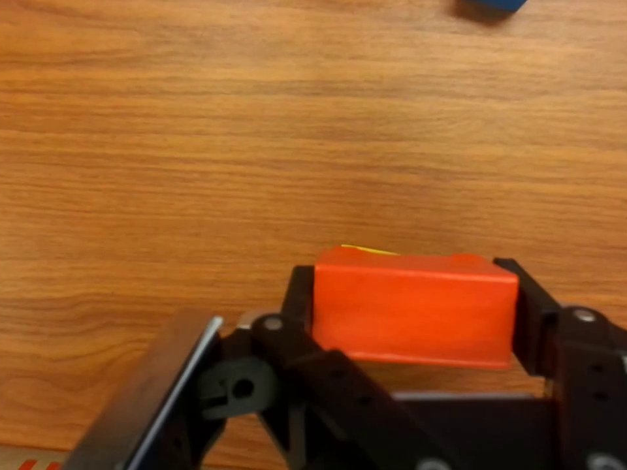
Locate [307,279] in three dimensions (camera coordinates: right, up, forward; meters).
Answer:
(-0.002, -0.014, 0.149)

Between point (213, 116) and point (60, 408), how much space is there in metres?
0.179

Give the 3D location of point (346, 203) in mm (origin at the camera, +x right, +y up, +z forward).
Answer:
(17, 16, 242)

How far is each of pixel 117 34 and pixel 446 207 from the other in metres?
0.187

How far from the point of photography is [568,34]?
0.225 m

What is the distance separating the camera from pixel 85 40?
0.247 meters

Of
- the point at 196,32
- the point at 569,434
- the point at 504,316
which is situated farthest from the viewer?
the point at 196,32

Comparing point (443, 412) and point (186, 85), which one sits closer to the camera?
point (443, 412)

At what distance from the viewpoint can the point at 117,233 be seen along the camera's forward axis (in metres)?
0.254

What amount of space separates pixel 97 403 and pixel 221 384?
0.185 metres

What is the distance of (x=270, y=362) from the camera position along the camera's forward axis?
4.35 inches

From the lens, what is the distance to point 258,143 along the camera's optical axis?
0.798ft

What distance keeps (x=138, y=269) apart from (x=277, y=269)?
7.4cm

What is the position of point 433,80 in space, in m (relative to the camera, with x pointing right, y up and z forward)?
(0.059, 0.076, 0.233)

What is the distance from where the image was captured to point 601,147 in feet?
0.748

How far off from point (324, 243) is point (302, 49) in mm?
97

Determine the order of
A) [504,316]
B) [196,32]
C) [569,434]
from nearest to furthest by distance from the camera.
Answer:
[569,434], [504,316], [196,32]

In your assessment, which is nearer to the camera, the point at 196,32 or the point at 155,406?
the point at 155,406

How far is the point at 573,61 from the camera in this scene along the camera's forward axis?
0.740ft

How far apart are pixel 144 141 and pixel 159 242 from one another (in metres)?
0.052

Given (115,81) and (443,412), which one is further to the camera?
(115,81)

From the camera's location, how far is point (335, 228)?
9.58 inches

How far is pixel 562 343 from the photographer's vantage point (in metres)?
0.103
